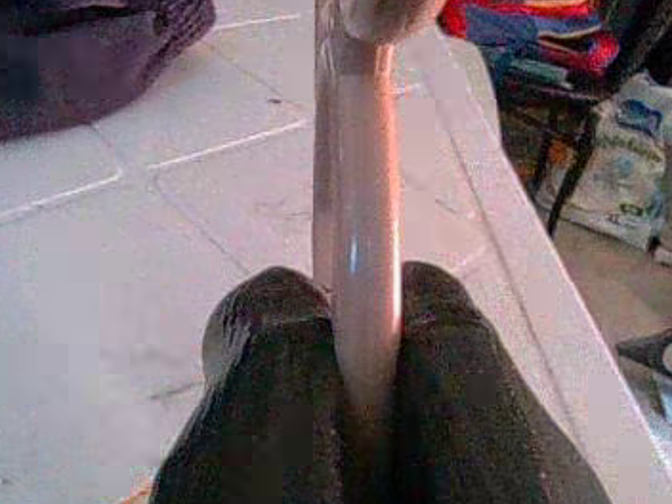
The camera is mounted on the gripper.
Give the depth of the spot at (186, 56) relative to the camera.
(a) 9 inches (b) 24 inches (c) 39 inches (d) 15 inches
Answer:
d
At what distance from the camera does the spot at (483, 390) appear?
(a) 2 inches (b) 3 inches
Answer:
b
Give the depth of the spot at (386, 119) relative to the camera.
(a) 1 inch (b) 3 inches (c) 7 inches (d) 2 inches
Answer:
b
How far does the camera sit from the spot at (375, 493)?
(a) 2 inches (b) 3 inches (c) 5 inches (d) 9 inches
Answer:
b
